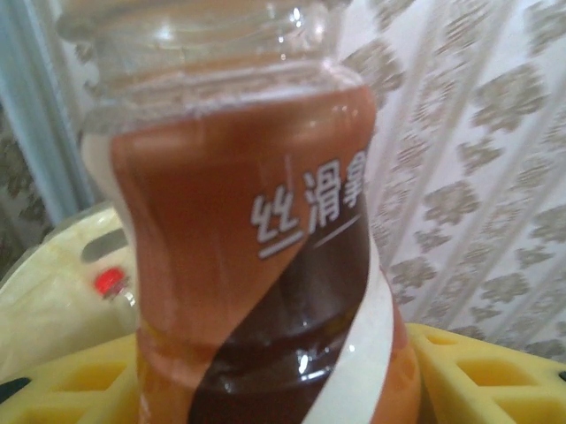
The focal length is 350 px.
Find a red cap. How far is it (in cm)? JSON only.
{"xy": [108, 281], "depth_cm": 36.5}
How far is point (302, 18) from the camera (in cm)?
31.6
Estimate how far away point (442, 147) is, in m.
0.383
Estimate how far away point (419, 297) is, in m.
0.548
